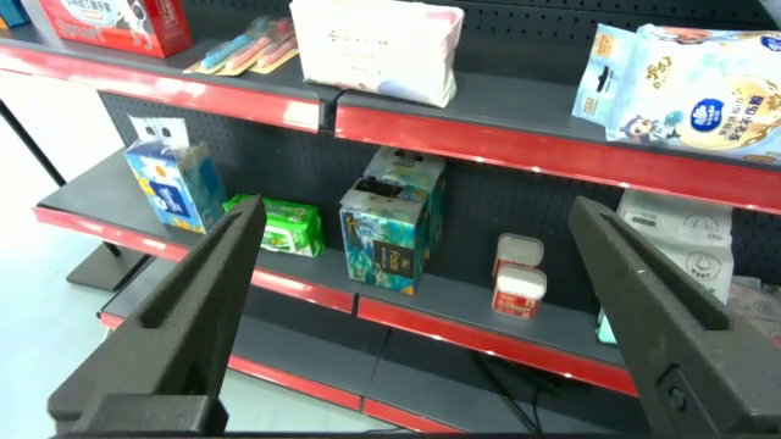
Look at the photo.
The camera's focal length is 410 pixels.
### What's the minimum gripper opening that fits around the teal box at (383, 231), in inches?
5.5 inches

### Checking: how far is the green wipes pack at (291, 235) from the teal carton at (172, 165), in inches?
9.7 inches

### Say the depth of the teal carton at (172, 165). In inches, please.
28.6 inches

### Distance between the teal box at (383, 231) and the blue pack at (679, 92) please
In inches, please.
16.4 inches

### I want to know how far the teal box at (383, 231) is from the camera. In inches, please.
25.7 inches

